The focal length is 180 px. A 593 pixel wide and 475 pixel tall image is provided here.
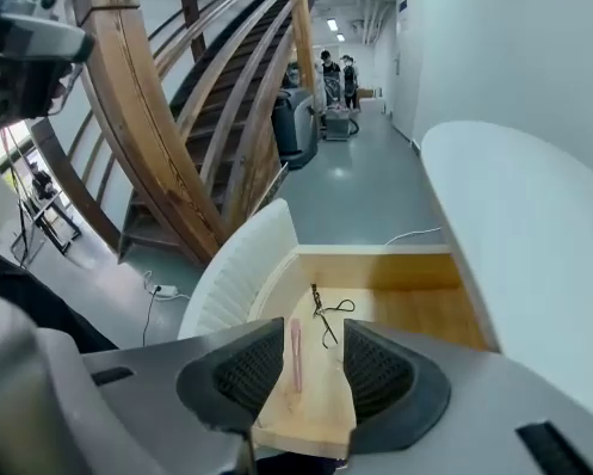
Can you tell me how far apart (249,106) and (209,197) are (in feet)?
2.888

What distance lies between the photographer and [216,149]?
2.273ft

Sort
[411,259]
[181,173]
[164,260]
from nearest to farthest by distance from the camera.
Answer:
1. [411,259]
2. [181,173]
3. [164,260]

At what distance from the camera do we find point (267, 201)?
1.366 m

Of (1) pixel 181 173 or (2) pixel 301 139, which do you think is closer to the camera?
(1) pixel 181 173

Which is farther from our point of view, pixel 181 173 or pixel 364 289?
pixel 181 173

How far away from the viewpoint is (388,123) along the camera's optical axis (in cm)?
255.3

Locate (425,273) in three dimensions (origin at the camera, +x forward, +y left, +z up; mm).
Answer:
(232, -195, -57)

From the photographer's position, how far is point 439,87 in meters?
0.918

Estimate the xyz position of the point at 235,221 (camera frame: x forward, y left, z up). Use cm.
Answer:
(104.9, 36.1, 9.4)

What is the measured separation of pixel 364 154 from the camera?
5.774ft

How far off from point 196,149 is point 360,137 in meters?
1.995

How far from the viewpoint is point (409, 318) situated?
0.243 metres

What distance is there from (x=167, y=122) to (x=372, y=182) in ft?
4.618

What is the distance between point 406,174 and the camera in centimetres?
138.8

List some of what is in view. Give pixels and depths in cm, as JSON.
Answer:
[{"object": "slim pink stick", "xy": [295, 353], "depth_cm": 24.1}, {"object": "open drawer", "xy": [233, 266], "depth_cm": 16.9}]

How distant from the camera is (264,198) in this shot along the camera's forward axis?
1317 mm

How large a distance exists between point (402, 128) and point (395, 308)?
268.6 centimetres
